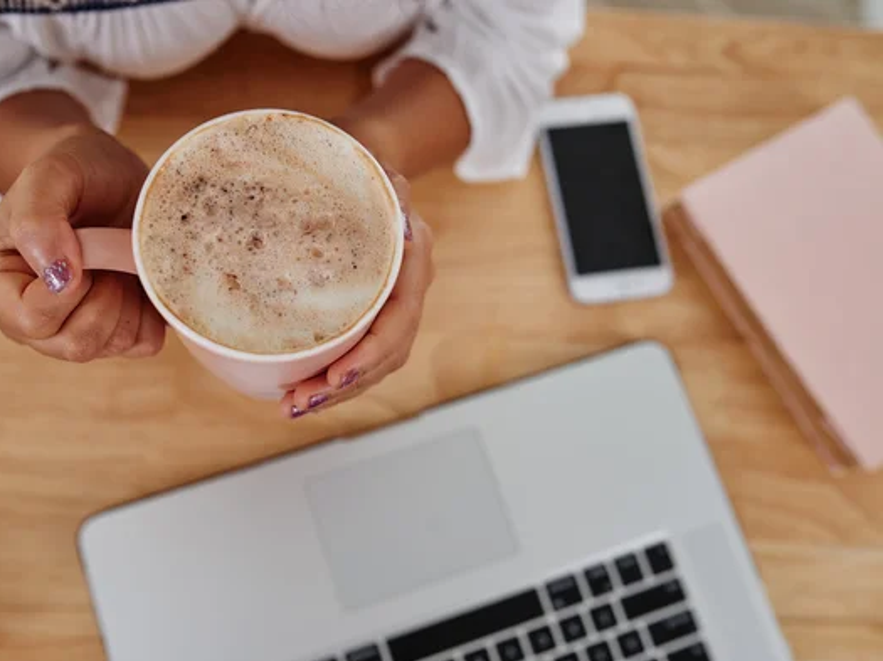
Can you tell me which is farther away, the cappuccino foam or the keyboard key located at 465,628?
keyboard key
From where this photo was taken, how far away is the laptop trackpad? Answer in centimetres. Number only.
65.7
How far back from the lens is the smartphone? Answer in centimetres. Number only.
71.1
